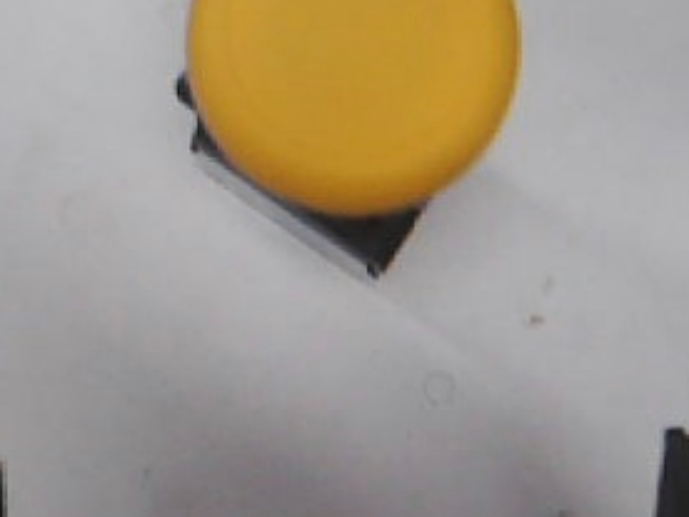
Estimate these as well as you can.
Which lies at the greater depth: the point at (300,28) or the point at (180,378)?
The point at (180,378).

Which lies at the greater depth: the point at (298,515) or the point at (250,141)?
The point at (298,515).

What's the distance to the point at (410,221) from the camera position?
7.2 in.

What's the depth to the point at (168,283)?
8.2 in.

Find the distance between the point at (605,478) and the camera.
8.3 in.

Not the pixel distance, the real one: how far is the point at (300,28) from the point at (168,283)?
3.2 in.

